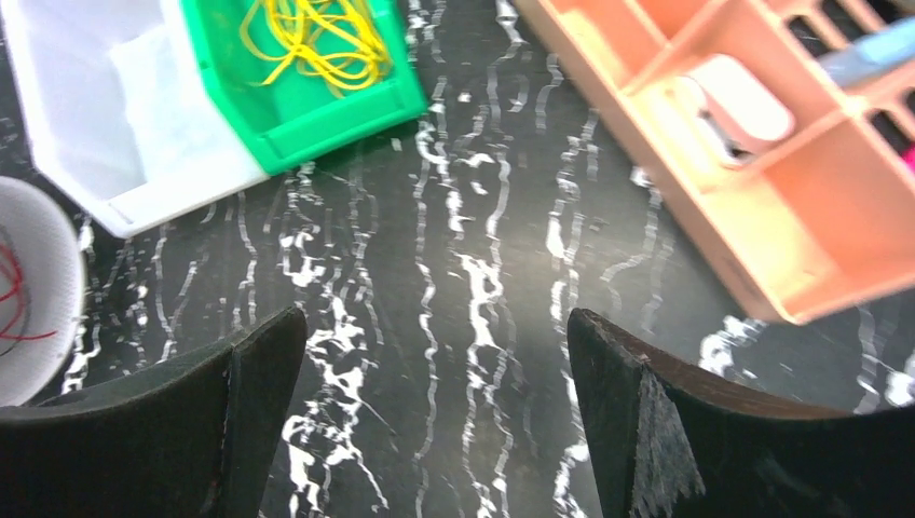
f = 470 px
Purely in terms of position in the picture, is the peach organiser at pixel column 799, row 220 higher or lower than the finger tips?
In the picture, the peach organiser at pixel column 799, row 220 appears higher than the finger tips.
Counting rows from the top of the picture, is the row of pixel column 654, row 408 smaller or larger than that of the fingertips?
The row number is larger for pixel column 654, row 408.
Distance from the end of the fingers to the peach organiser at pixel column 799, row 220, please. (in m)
Estimated at 0.269 meters.
